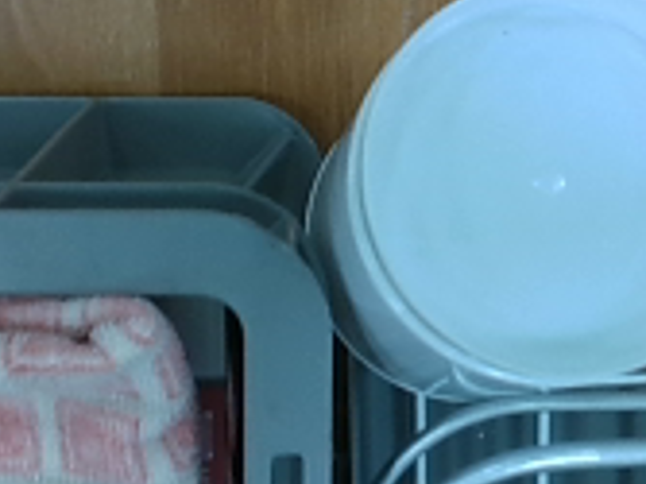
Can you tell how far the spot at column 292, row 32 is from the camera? The camera is 31.4cm from the spot at column 292, row 32.
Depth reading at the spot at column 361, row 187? It's 18.6cm away.
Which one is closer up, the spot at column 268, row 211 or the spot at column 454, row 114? The spot at column 454, row 114 is in front.
